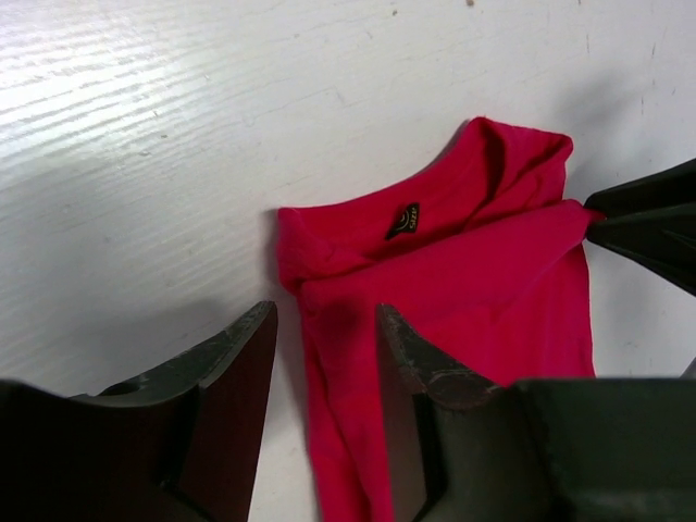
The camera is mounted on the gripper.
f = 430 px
- To grab the red cloth at pixel (486, 277), should the gripper move toward the right or left side of the image?
- Right.
- If the camera were level and pointing due north, would the red cloth at pixel (486, 277) be toward the west or east?
- East.
